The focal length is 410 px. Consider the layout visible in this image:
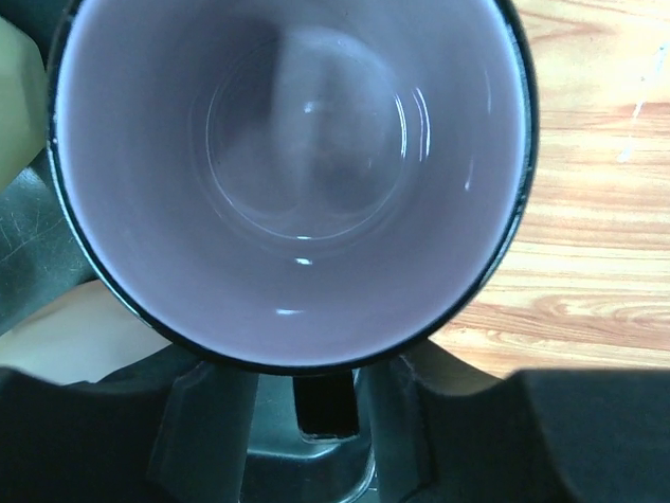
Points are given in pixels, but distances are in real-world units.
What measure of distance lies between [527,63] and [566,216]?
121 millimetres

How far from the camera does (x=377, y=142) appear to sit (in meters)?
0.135

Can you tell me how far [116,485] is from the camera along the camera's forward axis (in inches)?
2.09

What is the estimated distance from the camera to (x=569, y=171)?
0.165 m

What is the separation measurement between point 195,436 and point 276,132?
0.316 ft

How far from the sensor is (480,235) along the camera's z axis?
79mm

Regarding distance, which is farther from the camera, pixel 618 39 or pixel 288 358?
pixel 618 39

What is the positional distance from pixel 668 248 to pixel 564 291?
4.6 centimetres

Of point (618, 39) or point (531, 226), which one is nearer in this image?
point (618, 39)

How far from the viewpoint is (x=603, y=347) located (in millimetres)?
200

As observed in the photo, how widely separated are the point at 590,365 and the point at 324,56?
7.52 inches

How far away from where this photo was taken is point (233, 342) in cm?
7.6

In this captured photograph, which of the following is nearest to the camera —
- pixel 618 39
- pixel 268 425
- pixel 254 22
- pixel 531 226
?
pixel 254 22

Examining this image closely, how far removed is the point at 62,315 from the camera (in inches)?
7.34

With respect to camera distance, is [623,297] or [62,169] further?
[623,297]

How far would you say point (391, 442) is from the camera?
83 mm

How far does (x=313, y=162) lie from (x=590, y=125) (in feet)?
0.357

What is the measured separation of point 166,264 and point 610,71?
0.166 metres

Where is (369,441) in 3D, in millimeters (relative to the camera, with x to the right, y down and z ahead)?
(17, 92, 201)

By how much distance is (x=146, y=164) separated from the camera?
95 millimetres

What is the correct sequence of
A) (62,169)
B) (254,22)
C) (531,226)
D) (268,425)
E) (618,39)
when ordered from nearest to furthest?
(62,169), (254,22), (618,39), (531,226), (268,425)

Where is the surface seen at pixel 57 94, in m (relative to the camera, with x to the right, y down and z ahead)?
(-0.049, -0.028, 0.071)

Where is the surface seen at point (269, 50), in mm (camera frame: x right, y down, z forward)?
(-20, -62, 125)
